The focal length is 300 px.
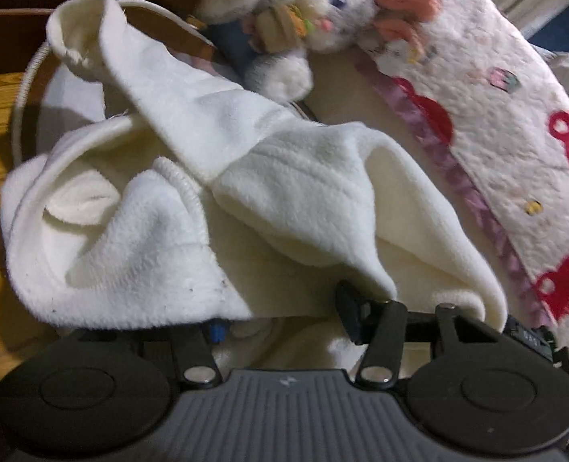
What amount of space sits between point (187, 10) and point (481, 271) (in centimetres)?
41.1

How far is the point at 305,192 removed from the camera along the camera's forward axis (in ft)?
0.330

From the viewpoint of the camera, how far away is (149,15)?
238 millimetres

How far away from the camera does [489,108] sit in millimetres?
485

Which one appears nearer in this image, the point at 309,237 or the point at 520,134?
the point at 309,237

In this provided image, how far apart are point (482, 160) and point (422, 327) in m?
0.593

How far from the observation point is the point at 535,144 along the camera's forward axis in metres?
0.456

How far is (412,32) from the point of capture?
465 mm

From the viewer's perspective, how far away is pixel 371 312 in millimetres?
101

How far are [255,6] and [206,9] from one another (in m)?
0.092

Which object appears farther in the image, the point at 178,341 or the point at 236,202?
the point at 236,202

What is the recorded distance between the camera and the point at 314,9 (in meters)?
0.426

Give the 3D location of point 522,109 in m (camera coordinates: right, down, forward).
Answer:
(0.512, -0.256, 0.455)

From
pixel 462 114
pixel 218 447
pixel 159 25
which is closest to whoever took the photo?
pixel 218 447

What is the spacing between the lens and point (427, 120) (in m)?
0.553

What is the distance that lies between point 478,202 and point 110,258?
64.7 centimetres

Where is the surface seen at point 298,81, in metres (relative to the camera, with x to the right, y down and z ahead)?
(0.026, -0.273, 0.502)

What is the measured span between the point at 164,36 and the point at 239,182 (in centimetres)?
32.1

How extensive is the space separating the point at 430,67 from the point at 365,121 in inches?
7.89

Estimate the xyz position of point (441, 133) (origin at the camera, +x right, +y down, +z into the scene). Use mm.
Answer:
(330, -202, 548)

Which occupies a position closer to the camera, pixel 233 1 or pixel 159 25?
pixel 159 25

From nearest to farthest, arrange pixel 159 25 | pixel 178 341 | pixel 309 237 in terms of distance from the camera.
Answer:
1. pixel 178 341
2. pixel 309 237
3. pixel 159 25

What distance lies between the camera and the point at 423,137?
22.37 inches
